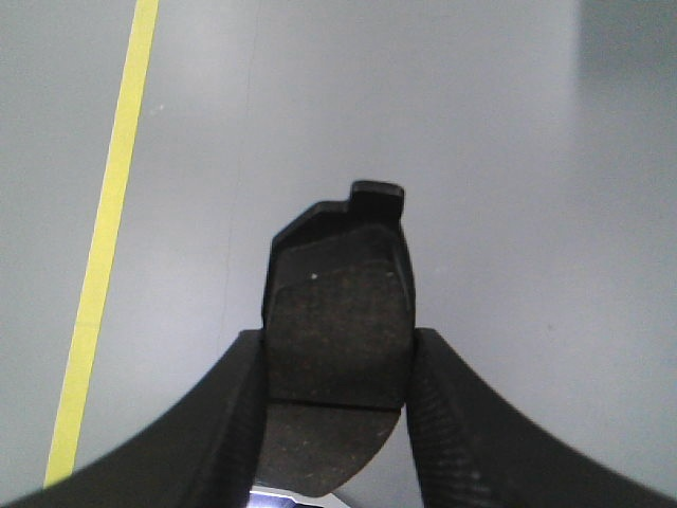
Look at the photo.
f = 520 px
Operator: If you stretched a string from the surface at x=200, y=259 straight to the surface at x=396, y=239, how long would it be, in centimetres? Leave out the unit.
Robot: 100
Operator: How far off is the surface at x=504, y=329 from the surface at x=532, y=339, in centimetres? Leave out the unit.
Robot: 5
Operator: How far from the camera would you say the surface at x=133, y=458 is, in centimetres? Leave out the unit.
Robot: 7
Operator: Say the depth of the surface at x=552, y=312. In centimetres, please. Leave out the unit.
Robot: 98
Operator: Who's closer to the camera, the surface at x=504, y=329 or the surface at x=396, y=239?
Robot: surface at x=396, y=239
